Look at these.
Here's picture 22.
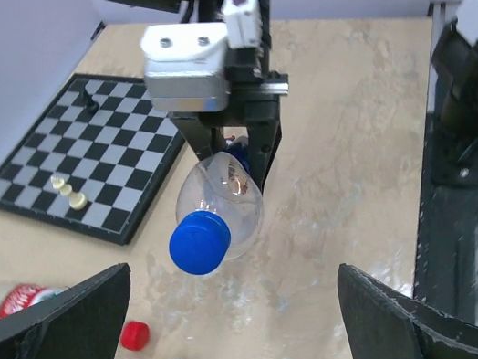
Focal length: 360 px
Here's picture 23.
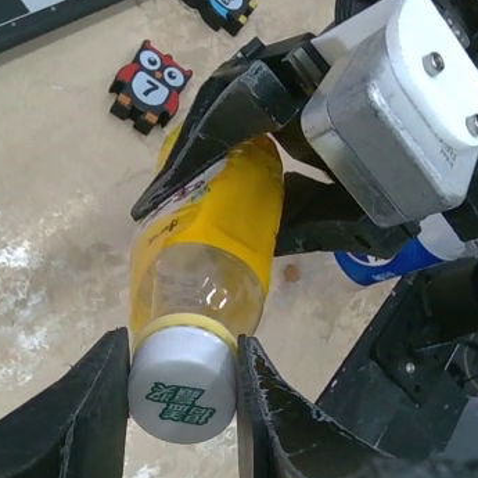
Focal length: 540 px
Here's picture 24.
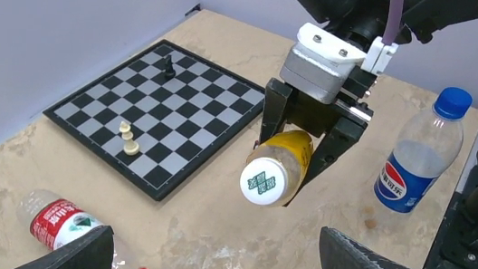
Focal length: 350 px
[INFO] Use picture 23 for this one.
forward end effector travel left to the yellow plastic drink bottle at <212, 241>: 4.1 cm.
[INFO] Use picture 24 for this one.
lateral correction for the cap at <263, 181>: Right.
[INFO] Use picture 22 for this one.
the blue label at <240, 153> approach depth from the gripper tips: 13.8 cm.
